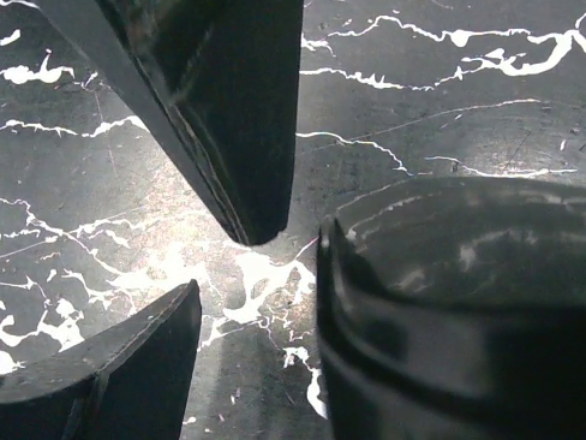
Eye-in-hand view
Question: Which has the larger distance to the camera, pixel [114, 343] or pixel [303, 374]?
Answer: pixel [303, 374]

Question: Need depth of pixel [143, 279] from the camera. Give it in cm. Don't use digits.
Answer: nineteen centimetres

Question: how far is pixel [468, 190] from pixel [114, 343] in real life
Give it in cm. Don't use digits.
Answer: fourteen centimetres

